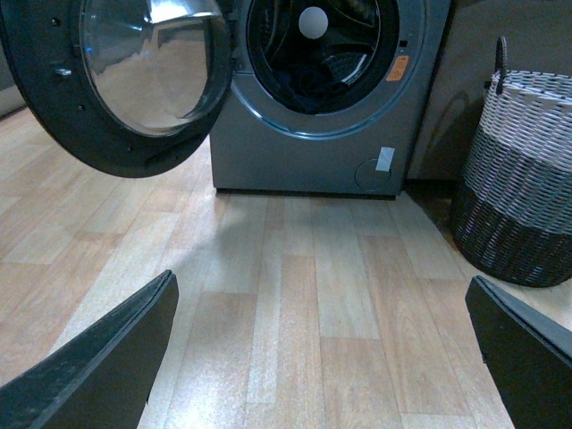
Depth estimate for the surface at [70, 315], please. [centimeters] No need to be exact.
75 cm
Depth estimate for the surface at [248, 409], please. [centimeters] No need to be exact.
61 cm
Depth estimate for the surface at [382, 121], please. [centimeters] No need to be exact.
101 cm
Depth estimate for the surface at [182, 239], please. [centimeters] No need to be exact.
98 cm
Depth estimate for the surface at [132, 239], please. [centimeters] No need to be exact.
96 cm
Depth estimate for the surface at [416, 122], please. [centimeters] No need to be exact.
102 cm
